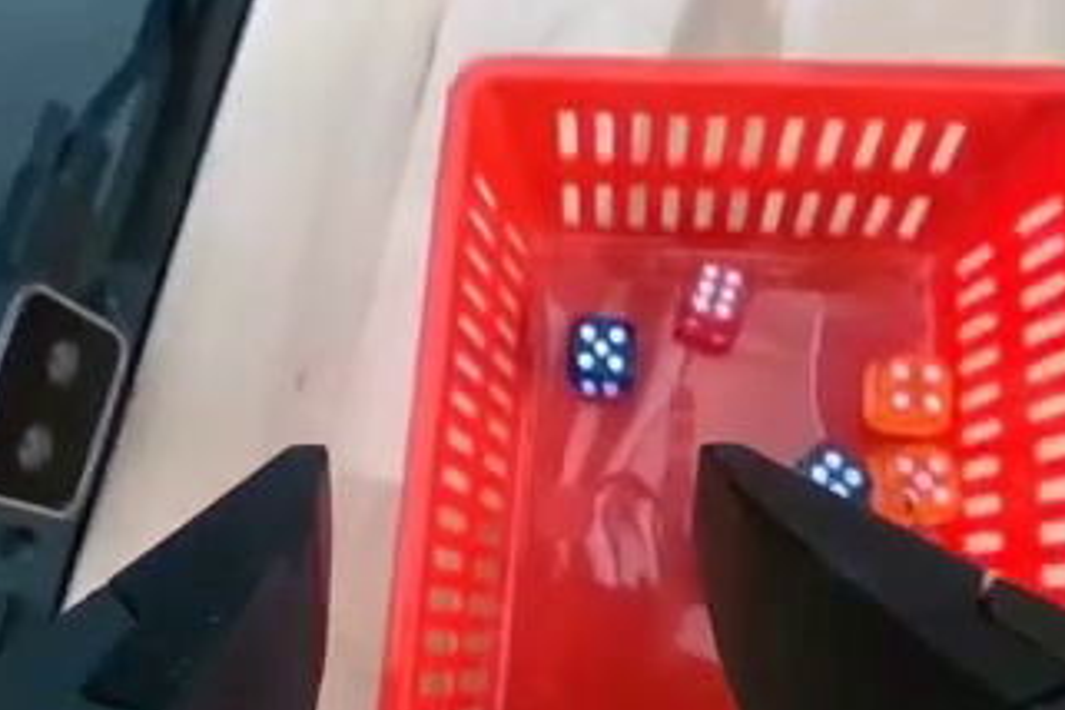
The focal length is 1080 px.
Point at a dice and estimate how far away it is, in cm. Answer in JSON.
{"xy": [910, 393], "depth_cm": 21.2}
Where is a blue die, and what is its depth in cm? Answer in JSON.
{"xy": [598, 343], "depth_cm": 22.5}
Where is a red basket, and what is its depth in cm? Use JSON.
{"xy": [904, 187], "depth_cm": 21.3}
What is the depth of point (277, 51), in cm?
27.8
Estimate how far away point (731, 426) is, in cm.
22.8
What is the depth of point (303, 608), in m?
0.09
